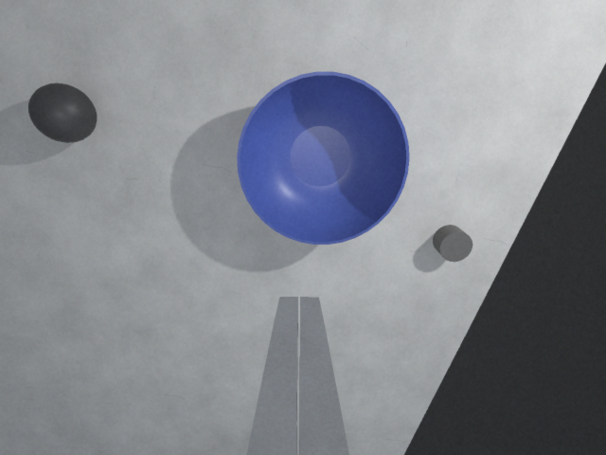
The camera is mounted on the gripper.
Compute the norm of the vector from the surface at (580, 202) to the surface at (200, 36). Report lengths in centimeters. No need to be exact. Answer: about 142 centimeters
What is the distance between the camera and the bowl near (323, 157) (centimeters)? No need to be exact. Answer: about 39 centimeters
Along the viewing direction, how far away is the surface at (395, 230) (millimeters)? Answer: about 424 millimeters
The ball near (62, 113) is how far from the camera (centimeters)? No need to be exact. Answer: about 33 centimeters
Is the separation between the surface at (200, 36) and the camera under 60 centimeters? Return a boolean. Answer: true
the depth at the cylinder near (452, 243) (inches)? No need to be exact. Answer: about 16 inches
